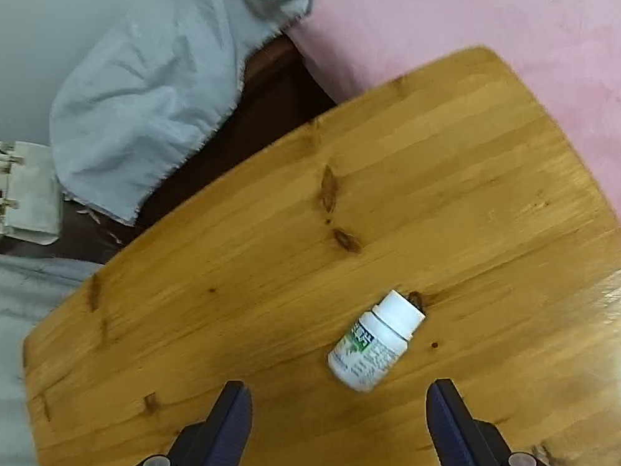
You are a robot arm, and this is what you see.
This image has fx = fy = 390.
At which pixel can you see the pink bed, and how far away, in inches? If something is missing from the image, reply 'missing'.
614,35, 12 inches
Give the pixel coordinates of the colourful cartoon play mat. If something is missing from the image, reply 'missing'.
missing
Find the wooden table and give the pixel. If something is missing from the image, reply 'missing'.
271,236
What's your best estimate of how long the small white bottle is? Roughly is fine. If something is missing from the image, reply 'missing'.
2 inches.
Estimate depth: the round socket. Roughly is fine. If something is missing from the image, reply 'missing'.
missing
